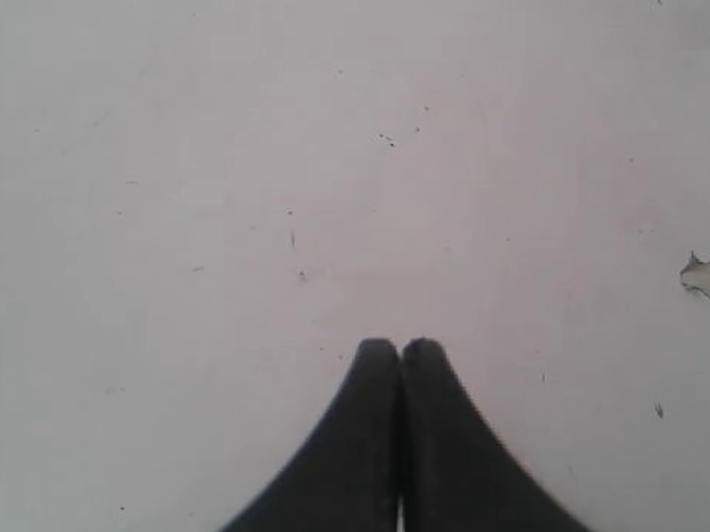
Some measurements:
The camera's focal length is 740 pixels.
Prompt: Which is further off, the surface at <416, 306> or the surface at <657, 123>? Answer in JSON.
Response: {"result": "surface at <657, 123>"}

Prompt: Which is further off, the surface at <175, 152> or the surface at <207, 391>? Answer in JSON.
Response: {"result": "surface at <175, 152>"}

Prompt: Which is further off, the surface at <348, 26> or the surface at <11, 190>? Answer in JSON.
Response: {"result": "surface at <348, 26>"}

Prompt: What's the spatial distance between the surface at <11, 190> and the surface at <657, 123>? Give it in millimeters. Answer in JSON.
Response: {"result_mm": 286}

